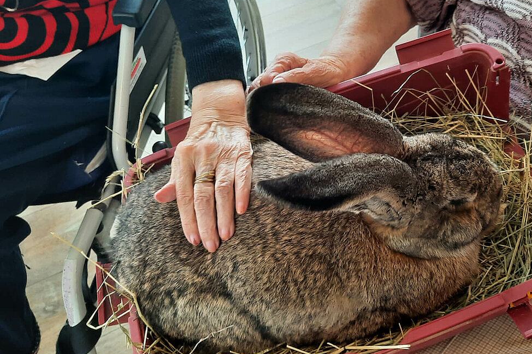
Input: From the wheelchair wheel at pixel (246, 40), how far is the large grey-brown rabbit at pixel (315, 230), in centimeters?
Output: 59.7 cm.
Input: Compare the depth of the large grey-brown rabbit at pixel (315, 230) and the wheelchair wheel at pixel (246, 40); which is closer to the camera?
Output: The large grey-brown rabbit.
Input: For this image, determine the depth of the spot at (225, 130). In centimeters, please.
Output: 92.5 cm.
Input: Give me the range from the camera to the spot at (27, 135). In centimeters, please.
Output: 97.3 cm.
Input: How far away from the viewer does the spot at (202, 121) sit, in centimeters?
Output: 92.9 cm.
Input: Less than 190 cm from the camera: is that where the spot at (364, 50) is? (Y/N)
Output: Y.
